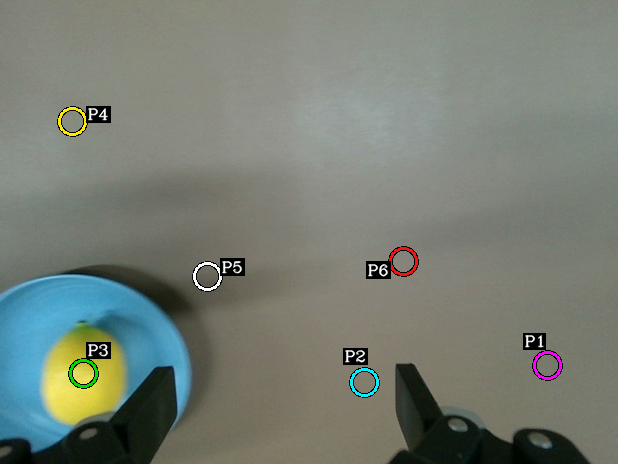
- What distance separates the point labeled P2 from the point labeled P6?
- 14.2 centimeters
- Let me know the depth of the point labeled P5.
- 37.0 centimeters
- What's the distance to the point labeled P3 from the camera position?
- 31.8 centimeters
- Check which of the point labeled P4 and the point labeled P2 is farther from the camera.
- the point labeled P2
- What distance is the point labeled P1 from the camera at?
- 43.0 centimeters
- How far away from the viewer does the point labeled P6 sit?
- 38.7 centimeters
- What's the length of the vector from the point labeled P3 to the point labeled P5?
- 13.1 centimeters
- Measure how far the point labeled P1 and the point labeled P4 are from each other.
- 55.9 centimeters
